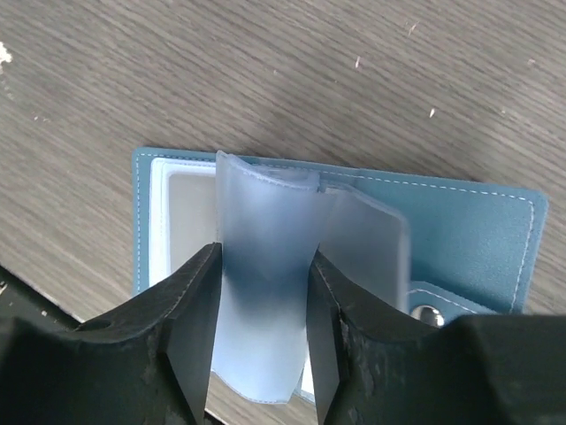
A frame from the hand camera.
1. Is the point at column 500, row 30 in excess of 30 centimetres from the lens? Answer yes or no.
No
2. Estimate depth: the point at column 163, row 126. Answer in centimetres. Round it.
That's 17 centimetres.
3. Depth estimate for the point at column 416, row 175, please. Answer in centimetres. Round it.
15 centimetres.
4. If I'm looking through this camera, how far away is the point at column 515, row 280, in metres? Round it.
About 0.14 metres.
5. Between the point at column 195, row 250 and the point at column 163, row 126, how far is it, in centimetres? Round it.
They're about 6 centimetres apart.
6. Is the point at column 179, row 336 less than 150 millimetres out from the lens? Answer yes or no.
Yes
